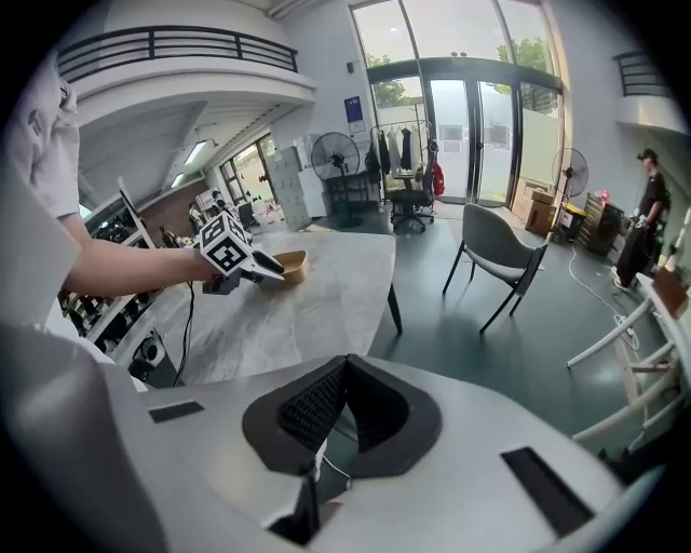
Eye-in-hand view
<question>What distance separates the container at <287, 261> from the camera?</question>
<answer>approx. 0.53 m</answer>
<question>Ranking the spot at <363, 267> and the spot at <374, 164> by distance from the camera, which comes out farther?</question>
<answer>the spot at <374, 164></answer>
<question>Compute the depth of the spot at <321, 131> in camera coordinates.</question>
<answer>approx. 2.65 m</answer>
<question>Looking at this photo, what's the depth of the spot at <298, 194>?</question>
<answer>approx. 3.32 m</answer>
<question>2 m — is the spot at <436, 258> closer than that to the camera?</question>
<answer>yep</answer>
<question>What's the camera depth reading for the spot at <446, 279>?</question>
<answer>approx. 1.39 m</answer>
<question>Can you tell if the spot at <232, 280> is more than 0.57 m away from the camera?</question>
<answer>nope</answer>
